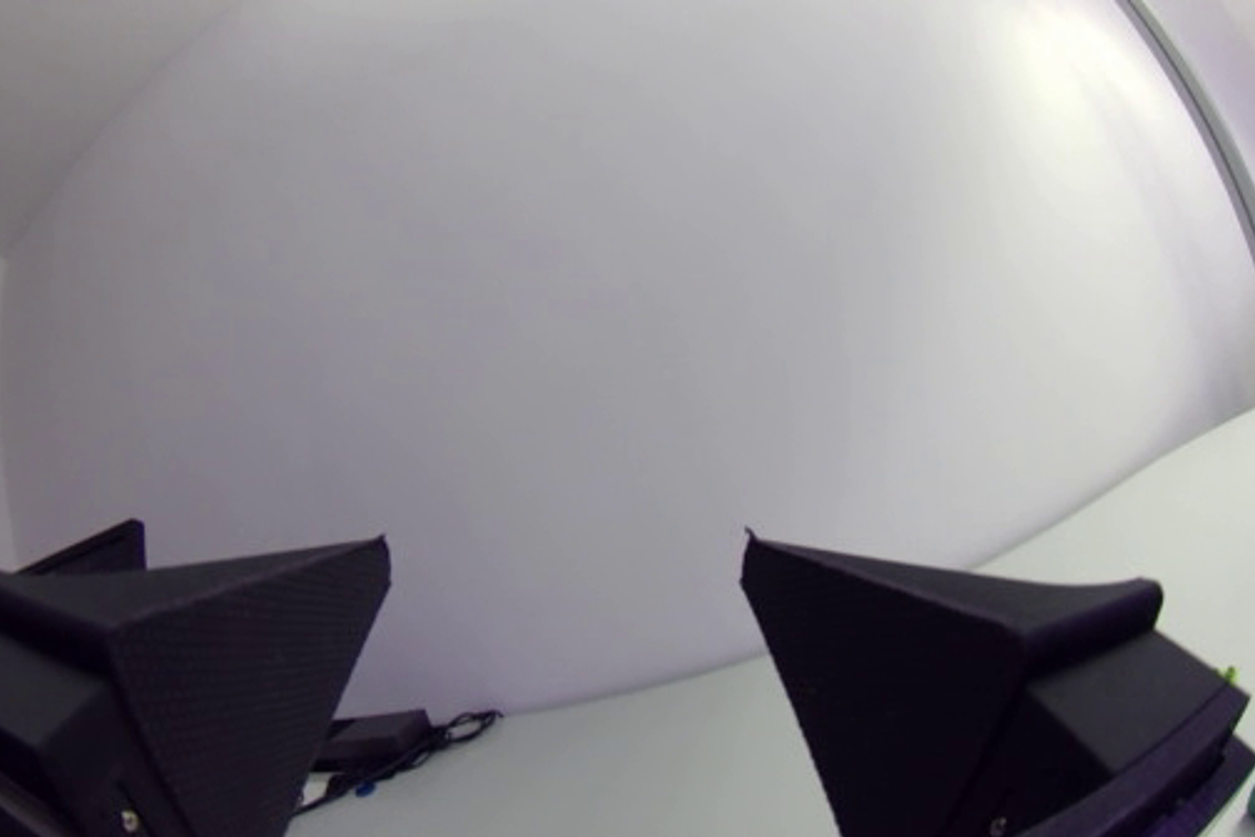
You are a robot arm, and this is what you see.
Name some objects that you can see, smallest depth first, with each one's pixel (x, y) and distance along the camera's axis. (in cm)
- black power adapter: [374, 741]; 69.1 cm
- black cable: [464, 728]; 79.3 cm

